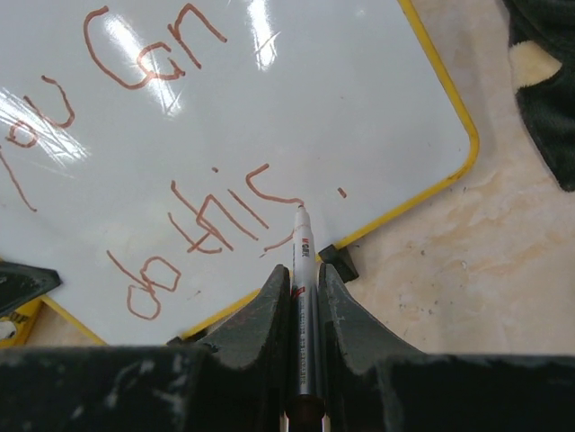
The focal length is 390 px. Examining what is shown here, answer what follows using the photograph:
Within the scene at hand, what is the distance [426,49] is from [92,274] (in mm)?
295

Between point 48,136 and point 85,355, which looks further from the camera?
point 48,136

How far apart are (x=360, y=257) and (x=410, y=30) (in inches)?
6.48

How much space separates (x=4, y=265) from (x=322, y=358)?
30.9cm

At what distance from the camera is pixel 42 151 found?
0.922 ft

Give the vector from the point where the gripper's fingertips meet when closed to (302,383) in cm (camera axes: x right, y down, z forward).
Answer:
(-0.5, 1.8, -5.8)

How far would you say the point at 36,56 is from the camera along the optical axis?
256 mm

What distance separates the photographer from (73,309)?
335 millimetres

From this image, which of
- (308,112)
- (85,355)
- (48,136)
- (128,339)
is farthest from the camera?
(128,339)

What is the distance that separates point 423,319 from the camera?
0.260 meters

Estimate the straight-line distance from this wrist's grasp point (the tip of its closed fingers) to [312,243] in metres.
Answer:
0.031

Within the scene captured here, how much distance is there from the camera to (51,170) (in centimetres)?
28.6

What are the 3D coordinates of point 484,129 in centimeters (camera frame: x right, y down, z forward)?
(15.2, -6.7, 28.8)

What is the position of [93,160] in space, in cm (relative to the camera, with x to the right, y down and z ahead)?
(-13.4, -3.8, 28.0)

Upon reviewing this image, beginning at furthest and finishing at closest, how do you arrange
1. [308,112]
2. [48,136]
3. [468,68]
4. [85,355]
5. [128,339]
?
[128,339], [468,68], [48,136], [308,112], [85,355]

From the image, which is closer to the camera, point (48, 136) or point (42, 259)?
point (48, 136)

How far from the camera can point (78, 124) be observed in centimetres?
27.1

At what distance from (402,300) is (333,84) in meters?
0.156

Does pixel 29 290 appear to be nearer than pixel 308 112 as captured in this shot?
No

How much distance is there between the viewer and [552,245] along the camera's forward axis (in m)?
0.233

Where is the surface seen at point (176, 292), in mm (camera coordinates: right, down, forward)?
(-88, 61, 318)

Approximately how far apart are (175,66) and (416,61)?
14.9 centimetres

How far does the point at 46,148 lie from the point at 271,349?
10.64 inches

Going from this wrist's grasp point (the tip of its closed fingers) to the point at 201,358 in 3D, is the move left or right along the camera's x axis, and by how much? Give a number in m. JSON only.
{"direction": "left", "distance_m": 0.016}

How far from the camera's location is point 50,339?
493 millimetres

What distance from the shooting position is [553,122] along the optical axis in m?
0.252

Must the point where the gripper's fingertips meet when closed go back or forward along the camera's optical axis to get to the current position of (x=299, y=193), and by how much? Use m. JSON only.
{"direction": "forward", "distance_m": 0.124}
